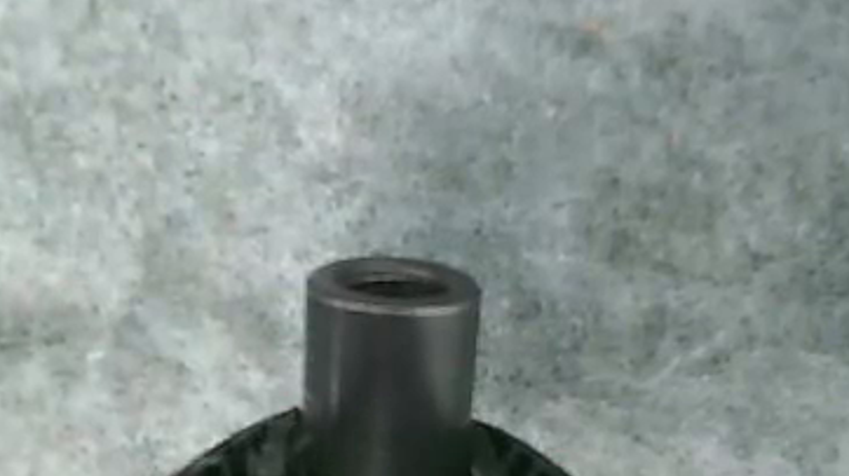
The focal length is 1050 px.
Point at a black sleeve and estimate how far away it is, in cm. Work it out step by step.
Pixel: (388, 362)
Endpoints: (309, 433), (471, 437)
Size in the image = √((471 − 309)² + (437 − 433)²) = 162 px
True size ≈ 1.8 cm
Depth = focal length × true size / size in the image = 1050 × 1.8 / 162 = 11.7 cm
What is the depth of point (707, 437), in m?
0.141
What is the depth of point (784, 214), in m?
0.134
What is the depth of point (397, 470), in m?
0.113
